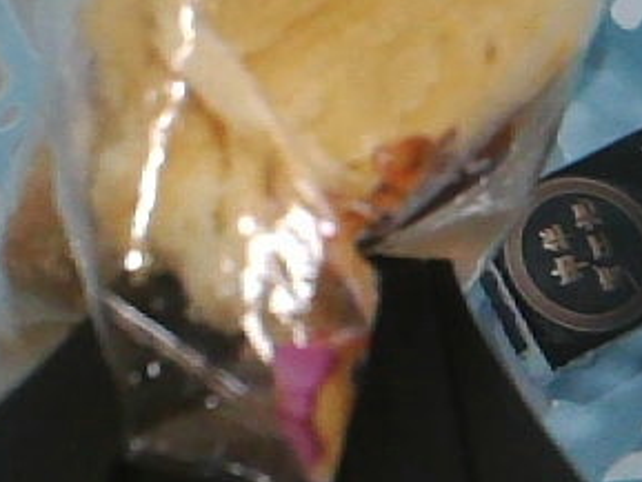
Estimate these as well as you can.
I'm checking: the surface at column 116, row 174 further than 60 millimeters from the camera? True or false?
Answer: True.
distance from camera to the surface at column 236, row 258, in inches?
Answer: ~4 inches.
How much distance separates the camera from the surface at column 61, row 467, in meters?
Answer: ~0.08 meters.
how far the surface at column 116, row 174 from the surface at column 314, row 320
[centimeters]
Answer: ~2 centimeters.
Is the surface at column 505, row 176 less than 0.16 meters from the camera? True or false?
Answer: True.
